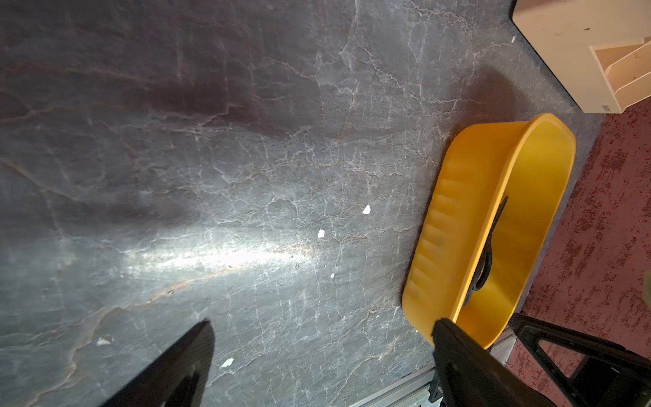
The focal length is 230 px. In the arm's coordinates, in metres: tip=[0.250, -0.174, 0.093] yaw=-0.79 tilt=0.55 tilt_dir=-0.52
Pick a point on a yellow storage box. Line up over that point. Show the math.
Yellow storage box: pixel (505, 168)
Going straight down, the gripper lands at: (263, 243)
Error right in the image ≈ 0.175 m
Error up in the image ≈ 0.043 m
Image right, in the arm's axes = (cos(yaw), sin(yaw)) = (cos(-0.79), sin(-0.79)) = (0.704, -0.710)
Image up, in the arm's axes = (-sin(yaw), cos(yaw)) = (0.710, 0.704)
Move = error right · image right + error up · image up = 0.175 · (0.704, -0.710) + 0.043 · (0.710, 0.704) = (0.154, -0.094) m
New position = tip + move = (0.250, -0.174) + (0.154, -0.094) = (0.404, -0.268) m
Distance to move = √(0.154² + (-0.094)²) = 0.180 m
Lined up before the move (within 0.02 m)? 0.180 ≥ 0.02, so no
